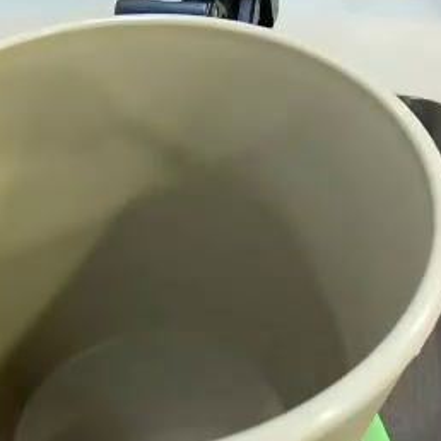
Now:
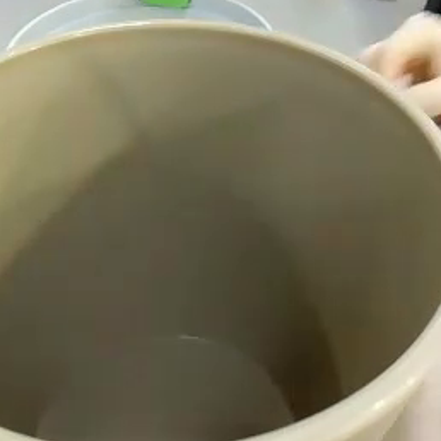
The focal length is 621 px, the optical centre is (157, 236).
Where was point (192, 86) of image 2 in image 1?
moved
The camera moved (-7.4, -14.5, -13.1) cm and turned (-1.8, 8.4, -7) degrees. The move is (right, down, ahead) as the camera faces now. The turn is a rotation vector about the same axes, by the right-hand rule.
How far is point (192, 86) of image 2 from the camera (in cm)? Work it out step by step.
Same point in image 1: it moved, so can't triangulate
Depth: about 12.2 cm
